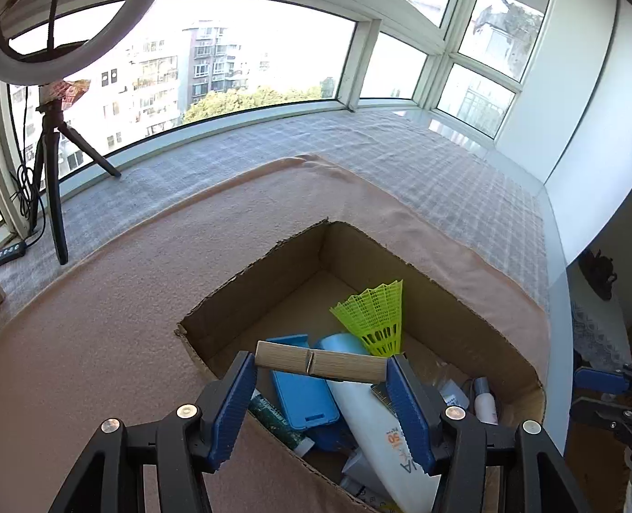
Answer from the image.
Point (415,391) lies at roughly 8 centimetres from the camera.
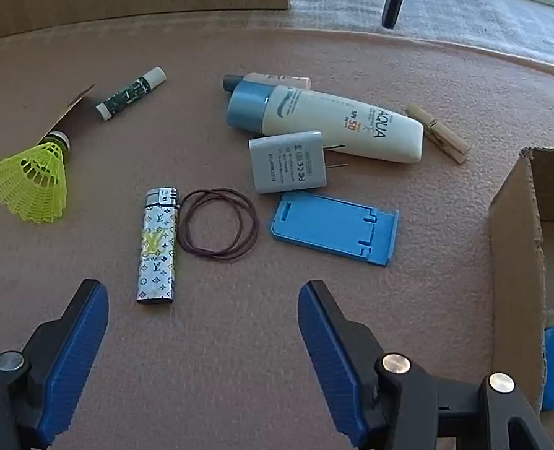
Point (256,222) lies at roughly 25 centimetres from the camera.
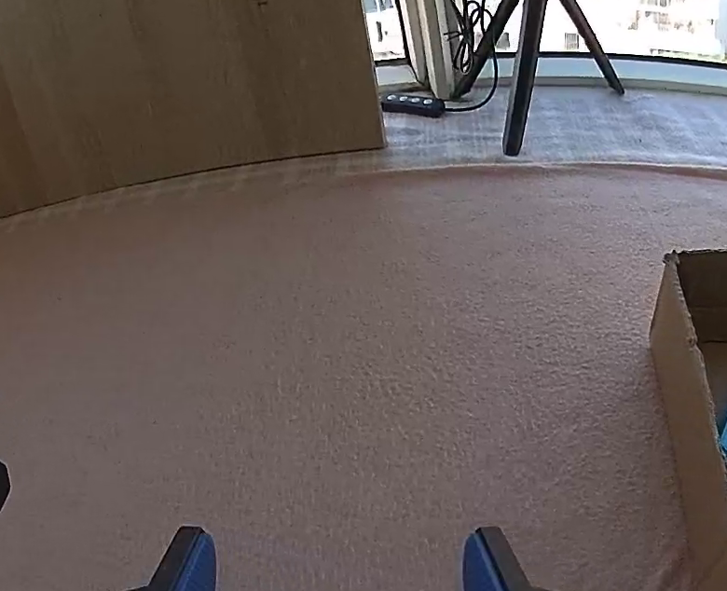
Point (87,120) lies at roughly 53 centimetres from the camera.
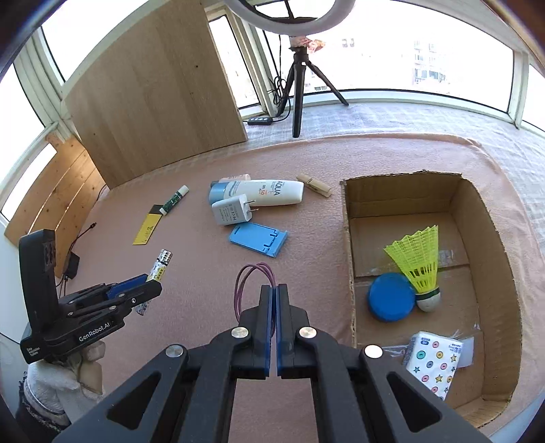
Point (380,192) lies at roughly 21 centimetres from the camera.
